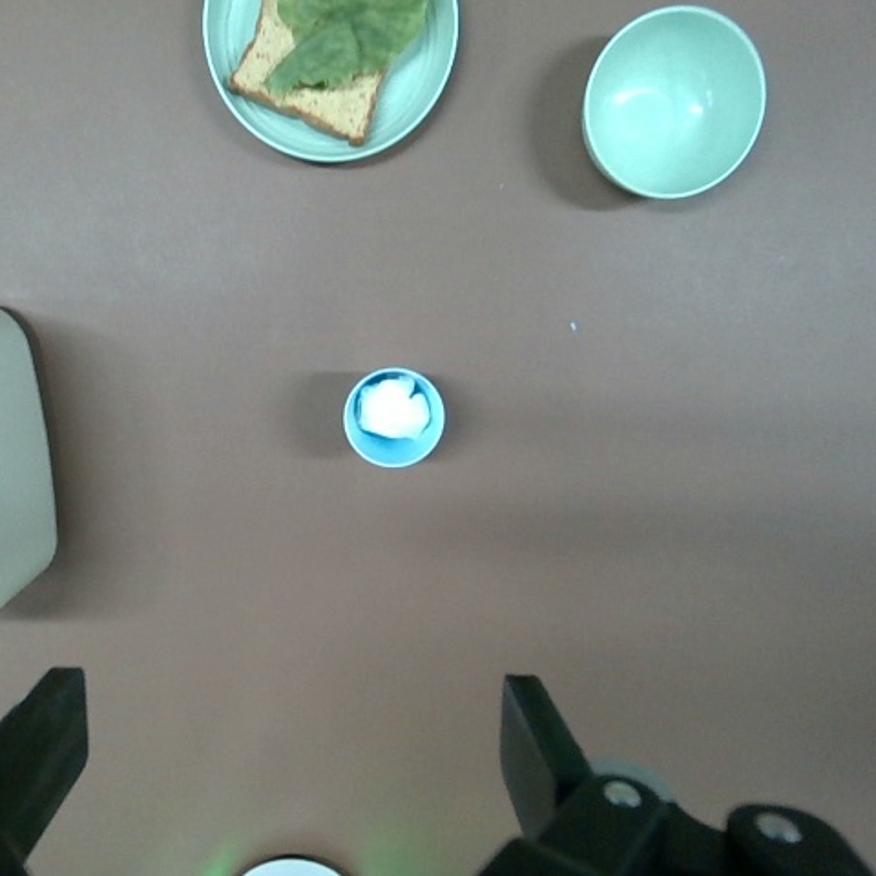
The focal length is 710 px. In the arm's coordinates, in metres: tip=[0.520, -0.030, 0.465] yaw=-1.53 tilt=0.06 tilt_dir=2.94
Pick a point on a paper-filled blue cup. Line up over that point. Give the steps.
Paper-filled blue cup: pixel (393, 415)
Where the gripper would land: (336, 436)
Offset right in the image: about 0.047 m
Offset up in the image: about 0.023 m
Image right, in the arm's axes = (cos(yaw), sin(yaw)) = (cos(-1.53), sin(-1.53)) = (0.041, -0.999)
Image up, in the arm's axes = (-sin(yaw), cos(yaw)) = (0.999, 0.041)
Move = offset right * image right + offset up * image up = 0.047 * (0.041, -0.999) + 0.023 * (0.999, 0.041) = (0.025, -0.046) m
New position = tip + move = (0.520, -0.030) + (0.025, -0.046) = (0.545, -0.076) m
Distance to move = sqrt(0.025^2 + (-0.046)^2) = 0.052 m
Lined up to begin with (within 0.02 m)? 0.052 >= 0.02, so no
